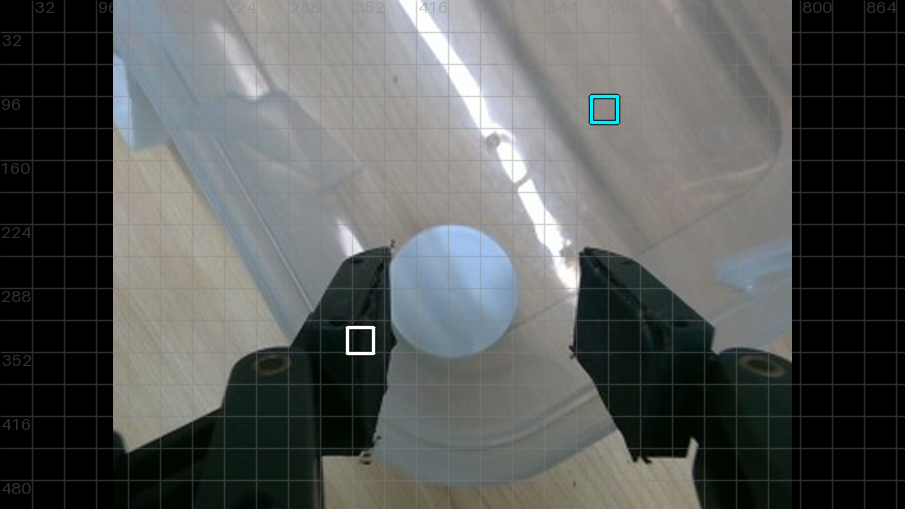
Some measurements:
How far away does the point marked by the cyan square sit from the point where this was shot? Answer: 19.3 centimetres
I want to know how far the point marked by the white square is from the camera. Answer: 7.3 centimetres
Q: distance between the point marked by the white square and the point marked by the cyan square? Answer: 16.1 centimetres
